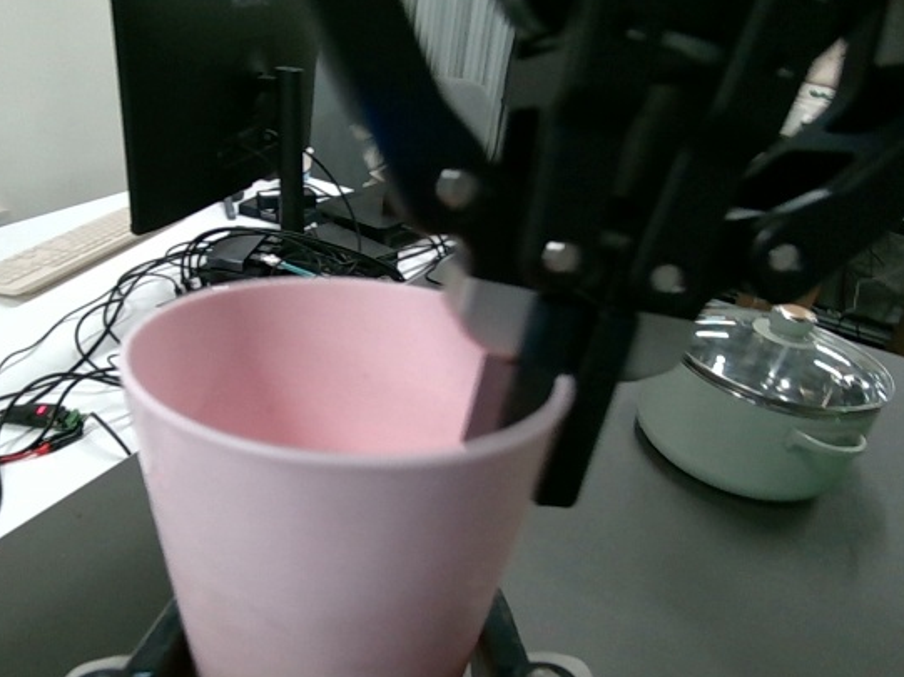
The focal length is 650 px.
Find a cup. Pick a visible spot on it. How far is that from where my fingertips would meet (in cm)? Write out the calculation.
Where the fingertips would meet: pixel (342, 644), depth ≈ 16.4 cm
Cup: pixel (335, 525), depth ≈ 8.0 cm
Forward = object depth - fingertip depth = 8.0 - 16.4 = -8.4 cm
Right of the fingertips ≈ 0.4 cm
Down from the fingertips ≈ -4.7 cm
Distance = √(forward² + right² + down²) = √((-8.4)² + 0.4² + (-4.7)²) = 9.6 cm
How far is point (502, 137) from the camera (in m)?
0.105
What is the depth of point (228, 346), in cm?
12.9
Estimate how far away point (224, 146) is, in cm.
94.5
